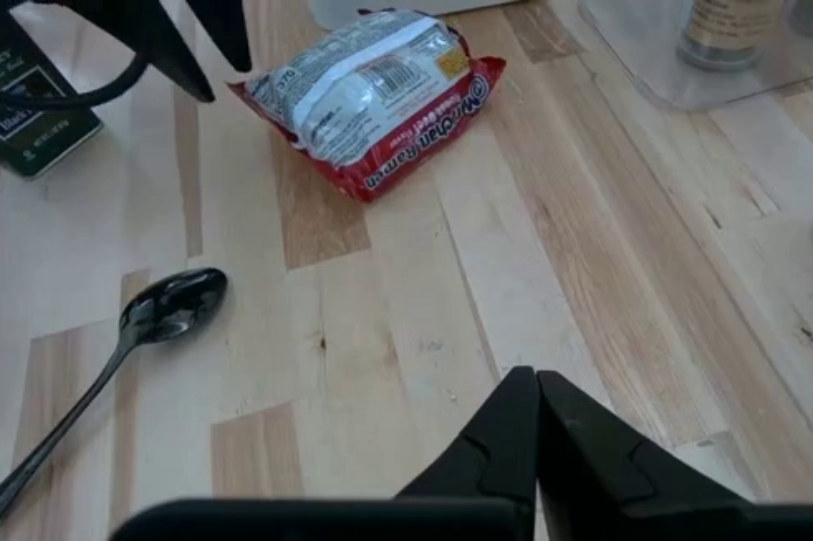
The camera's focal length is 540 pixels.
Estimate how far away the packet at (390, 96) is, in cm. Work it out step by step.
Physical span ~ 8.8 cm
Edge pixels: (327, 37), (443, 145)
Apparent span = sqrt((443 - 327)**2 + (145 - 37)**2) = 158 px
Distance from the camera = focal length * physical span / apparent span = 540 * 8.8 / 158 = 30.1 cm
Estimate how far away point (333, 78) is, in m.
0.290
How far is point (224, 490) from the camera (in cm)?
22.8
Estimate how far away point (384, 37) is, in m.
0.307
